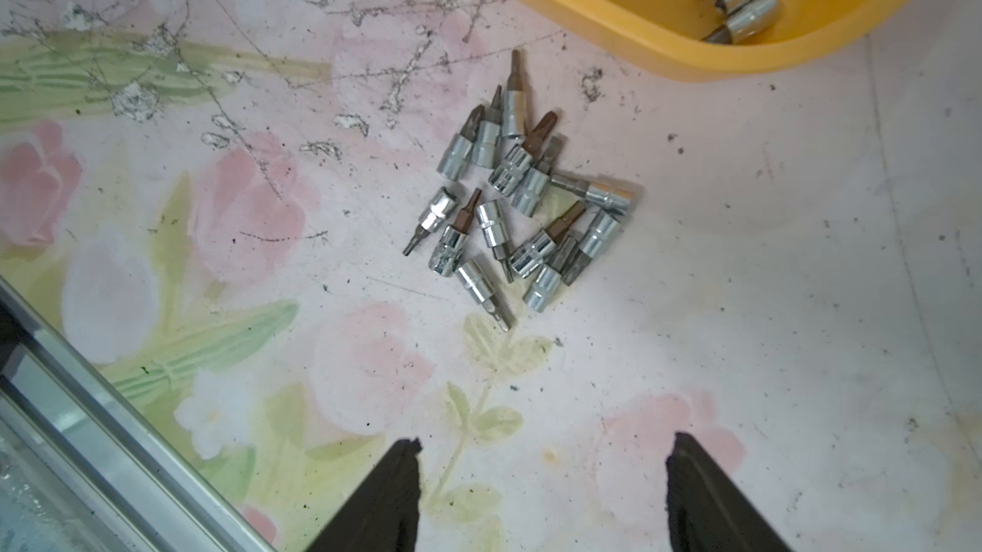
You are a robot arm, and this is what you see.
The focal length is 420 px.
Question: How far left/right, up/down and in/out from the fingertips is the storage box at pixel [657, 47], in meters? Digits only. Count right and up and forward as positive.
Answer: (+0.029, +0.078, +0.052)

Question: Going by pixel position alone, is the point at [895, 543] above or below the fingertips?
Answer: below

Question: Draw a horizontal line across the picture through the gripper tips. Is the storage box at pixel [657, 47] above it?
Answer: yes

